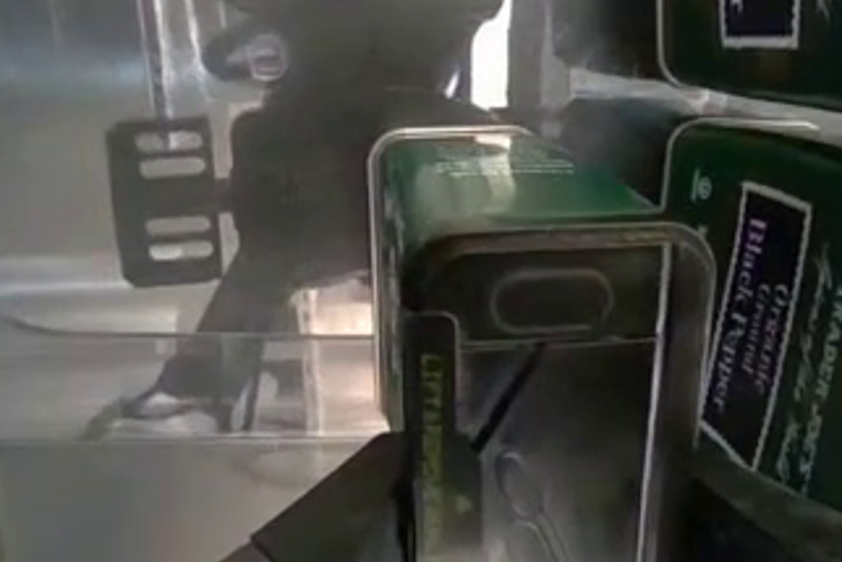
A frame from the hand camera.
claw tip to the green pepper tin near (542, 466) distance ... 1 in
